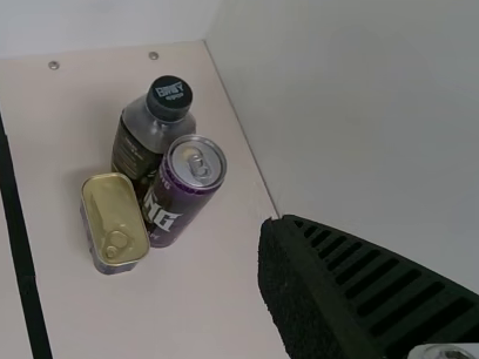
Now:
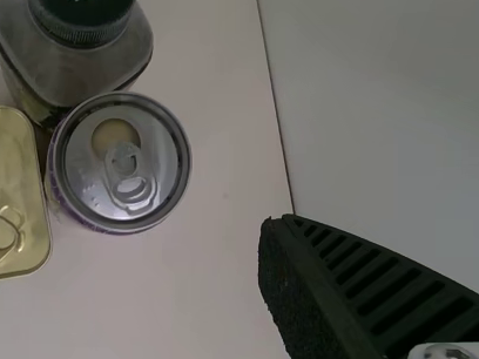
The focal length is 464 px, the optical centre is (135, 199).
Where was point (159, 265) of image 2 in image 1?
[208, 270]
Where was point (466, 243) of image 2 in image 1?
[370, 199]
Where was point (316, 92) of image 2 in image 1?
[281, 157]
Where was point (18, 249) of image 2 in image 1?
[129, 248]
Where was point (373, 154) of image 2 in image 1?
[318, 177]
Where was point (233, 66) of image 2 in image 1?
[231, 155]
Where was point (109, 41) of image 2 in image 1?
[182, 117]
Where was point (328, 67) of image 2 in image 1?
[284, 142]
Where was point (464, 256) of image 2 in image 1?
[371, 206]
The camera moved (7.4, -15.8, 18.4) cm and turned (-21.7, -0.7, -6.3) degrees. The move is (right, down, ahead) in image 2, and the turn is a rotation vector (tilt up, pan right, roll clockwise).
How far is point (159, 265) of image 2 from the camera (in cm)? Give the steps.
Match in image 1: (208, 270)
Lens distortion: small
Corrected for the turn = (208, 270) rotated by (21.7, 0.7, 6.3) degrees = (216, 100)
Shift in y = 100 - 265 = -165 px
Pixels from centre = 100 - 199 = -99 px
Depth = (focal length × move down - pixels from centre × move ahead) / shift = (464 × (-15.8) - (-99) × 18.4) / (-165) = (-7331.2 - (-1821.6)) / (-165) = -5509.6 / (-165) = 33.4 cm
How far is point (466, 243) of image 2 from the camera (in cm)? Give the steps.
Match in image 1: (370, 199)
Lens distortion: too large to triangulate
Depth by eye ≈ 22.3 cm
